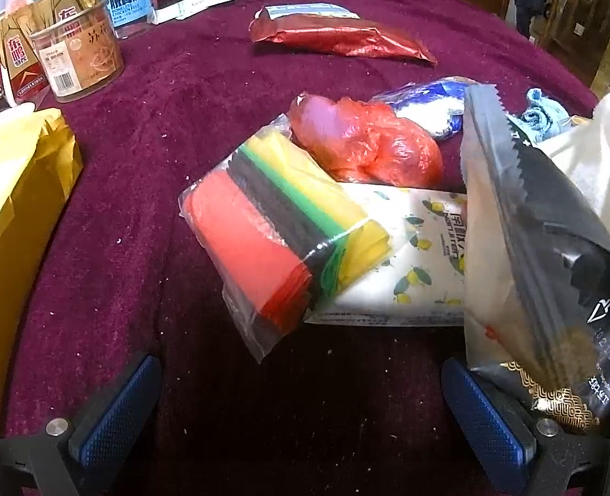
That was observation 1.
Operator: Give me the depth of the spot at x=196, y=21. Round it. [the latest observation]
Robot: about 14 inches
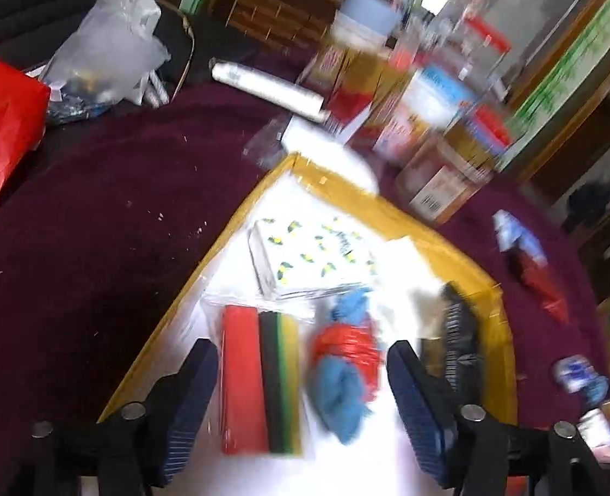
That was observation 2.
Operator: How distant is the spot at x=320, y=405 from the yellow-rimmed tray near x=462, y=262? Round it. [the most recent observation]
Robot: about 7 inches
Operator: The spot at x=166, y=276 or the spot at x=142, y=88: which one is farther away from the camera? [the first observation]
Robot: the spot at x=142, y=88
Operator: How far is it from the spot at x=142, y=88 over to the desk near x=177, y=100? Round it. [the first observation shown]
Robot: about 2 inches
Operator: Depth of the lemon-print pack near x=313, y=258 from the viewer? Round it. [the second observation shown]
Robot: about 8 inches
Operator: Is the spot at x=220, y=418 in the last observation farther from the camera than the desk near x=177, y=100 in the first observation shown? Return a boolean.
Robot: false
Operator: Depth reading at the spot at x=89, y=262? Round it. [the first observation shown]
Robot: about 5 inches
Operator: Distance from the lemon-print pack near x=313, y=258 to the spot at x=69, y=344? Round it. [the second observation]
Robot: about 6 inches
